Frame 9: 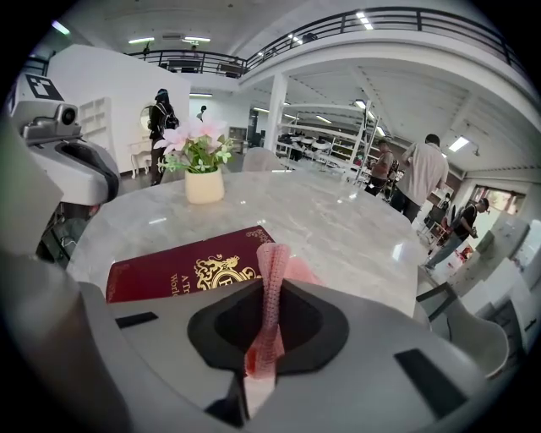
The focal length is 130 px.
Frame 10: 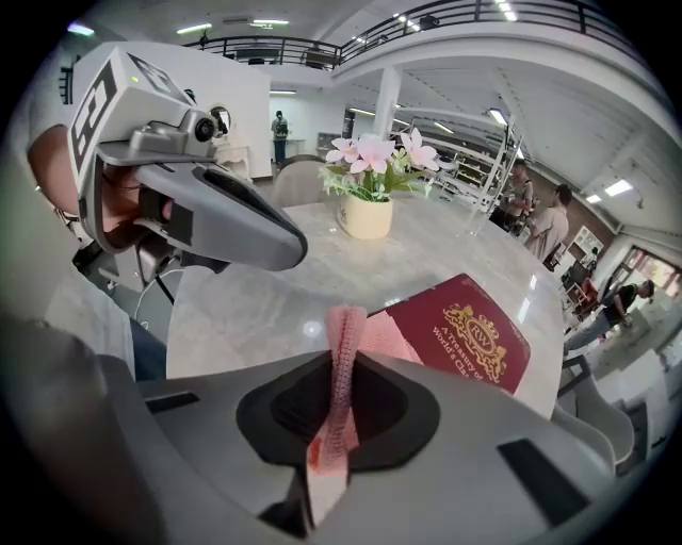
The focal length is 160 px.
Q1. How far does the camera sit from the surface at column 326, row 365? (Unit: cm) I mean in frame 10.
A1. roughly 8.5 cm

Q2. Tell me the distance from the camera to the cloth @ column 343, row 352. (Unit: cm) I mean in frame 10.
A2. roughly 9.3 cm

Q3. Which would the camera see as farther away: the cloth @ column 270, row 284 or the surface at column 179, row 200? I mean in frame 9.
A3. the surface at column 179, row 200

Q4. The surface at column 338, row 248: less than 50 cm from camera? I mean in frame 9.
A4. yes

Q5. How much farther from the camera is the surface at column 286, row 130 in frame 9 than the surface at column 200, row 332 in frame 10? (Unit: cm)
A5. 271.7 cm

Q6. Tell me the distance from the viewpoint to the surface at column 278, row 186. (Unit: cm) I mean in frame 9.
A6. roughly 46.4 cm

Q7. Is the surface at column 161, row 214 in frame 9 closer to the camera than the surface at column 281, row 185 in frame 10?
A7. yes

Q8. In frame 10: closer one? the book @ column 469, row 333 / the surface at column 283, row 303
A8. the book @ column 469, row 333

